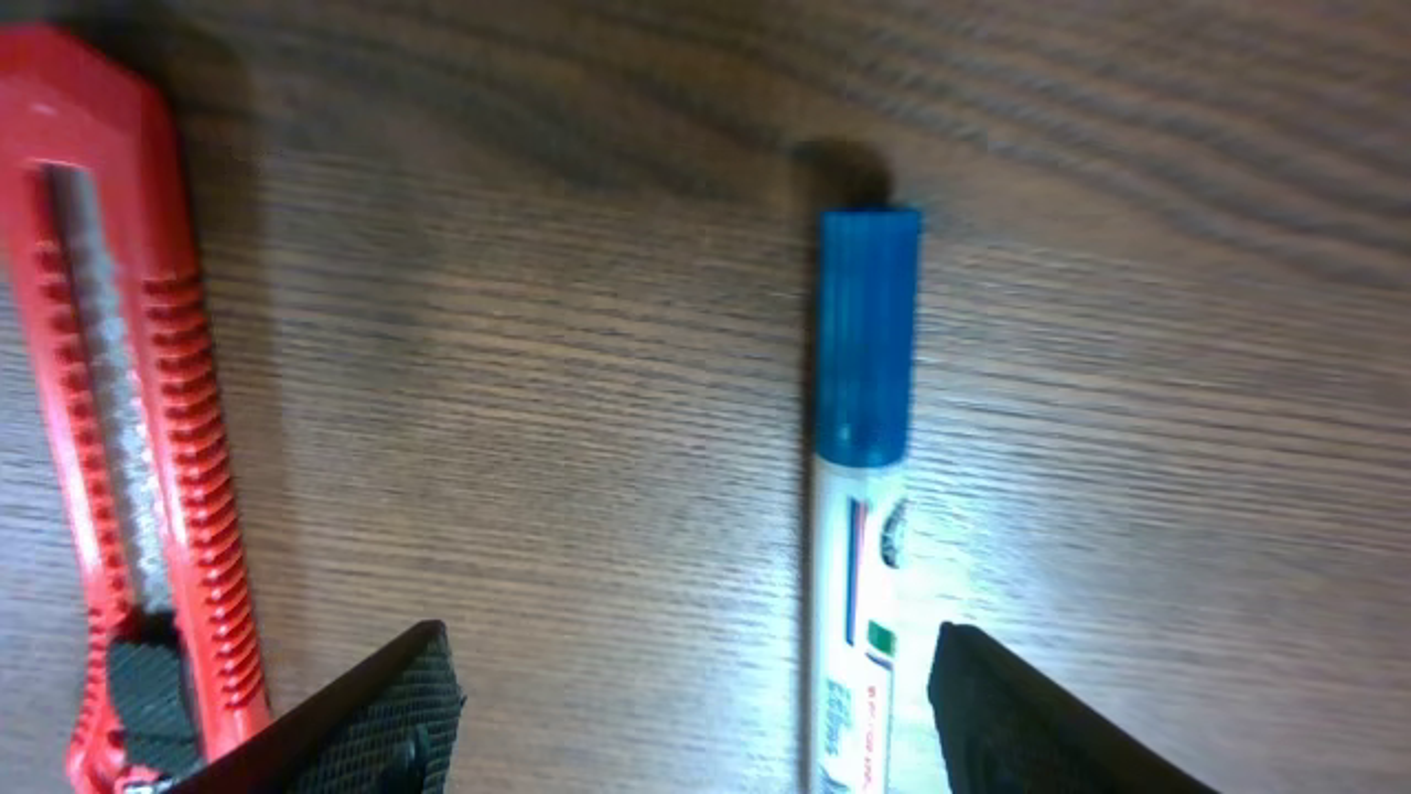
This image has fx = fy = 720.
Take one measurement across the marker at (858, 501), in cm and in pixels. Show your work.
True size ≈ 1.4 cm
Endpoints: (814, 500), (904, 503)
Size in pixels = sqrt((904 - 814)^2 + (503 - 500)^2) = 90 px
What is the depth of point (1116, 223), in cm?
11.3
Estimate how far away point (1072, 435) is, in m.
0.126
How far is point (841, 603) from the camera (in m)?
0.121
